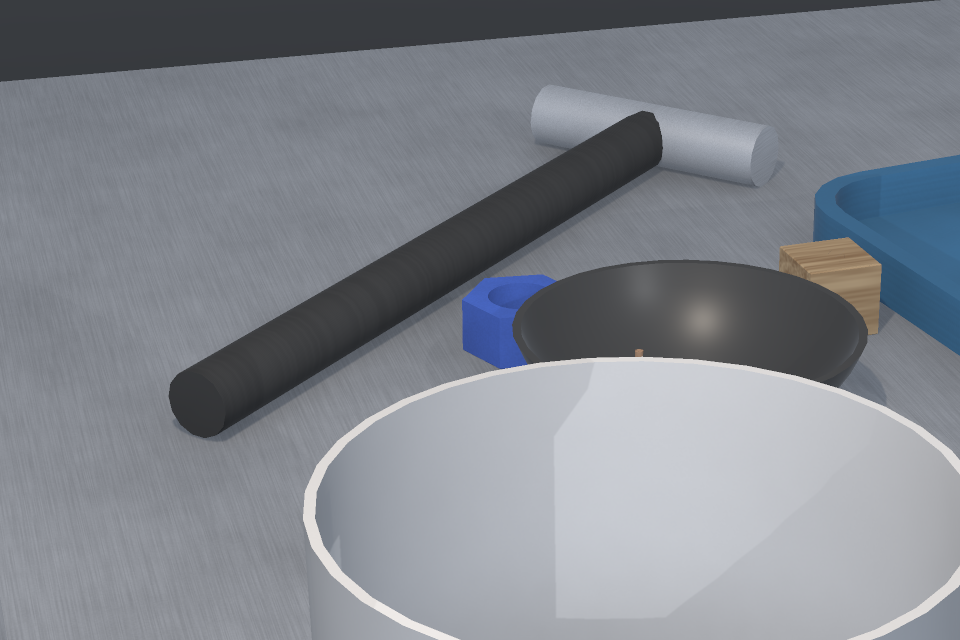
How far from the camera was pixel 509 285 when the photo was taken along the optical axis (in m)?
0.963

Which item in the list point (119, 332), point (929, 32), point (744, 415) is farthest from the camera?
point (929, 32)

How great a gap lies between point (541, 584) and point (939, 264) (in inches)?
13.37

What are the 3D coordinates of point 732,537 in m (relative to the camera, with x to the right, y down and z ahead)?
(0.072, 0.062, 0.732)

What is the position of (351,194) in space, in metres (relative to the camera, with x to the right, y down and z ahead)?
(-0.055, -0.054, 1.108)

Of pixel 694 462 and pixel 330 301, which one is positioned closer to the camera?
pixel 694 462

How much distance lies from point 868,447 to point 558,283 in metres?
0.246

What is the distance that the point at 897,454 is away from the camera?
684mm

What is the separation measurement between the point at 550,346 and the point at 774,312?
3.32 inches

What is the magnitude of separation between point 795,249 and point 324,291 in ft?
0.585

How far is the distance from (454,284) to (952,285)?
0.190m

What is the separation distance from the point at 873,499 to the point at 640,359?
7.6 cm

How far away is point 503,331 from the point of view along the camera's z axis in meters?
0.935

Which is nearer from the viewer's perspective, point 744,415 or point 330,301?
point 744,415

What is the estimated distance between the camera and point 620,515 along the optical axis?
2.414 feet

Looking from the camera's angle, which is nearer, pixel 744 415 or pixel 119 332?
pixel 744 415

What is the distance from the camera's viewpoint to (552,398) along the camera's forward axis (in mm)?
719

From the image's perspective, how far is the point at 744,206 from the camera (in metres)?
1.090

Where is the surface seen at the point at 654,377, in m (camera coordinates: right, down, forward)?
(0.049, 0.016, 0.719)

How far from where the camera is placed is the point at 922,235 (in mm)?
1049

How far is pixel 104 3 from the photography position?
359.2 cm

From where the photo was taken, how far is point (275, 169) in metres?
1.138

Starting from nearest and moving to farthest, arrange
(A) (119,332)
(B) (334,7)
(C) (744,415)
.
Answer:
(C) (744,415) < (A) (119,332) < (B) (334,7)
